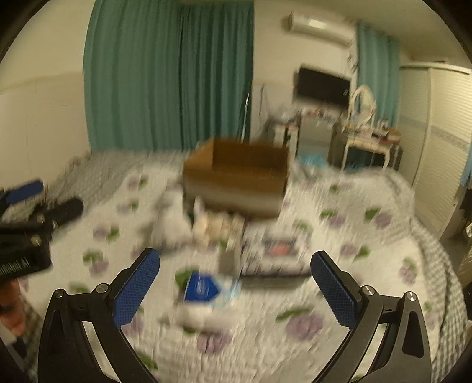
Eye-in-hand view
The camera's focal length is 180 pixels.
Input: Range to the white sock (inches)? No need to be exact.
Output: 11
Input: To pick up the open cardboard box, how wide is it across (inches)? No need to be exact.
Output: 8
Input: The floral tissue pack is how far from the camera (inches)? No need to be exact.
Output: 10
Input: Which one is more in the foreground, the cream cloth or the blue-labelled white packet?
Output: blue-labelled white packet
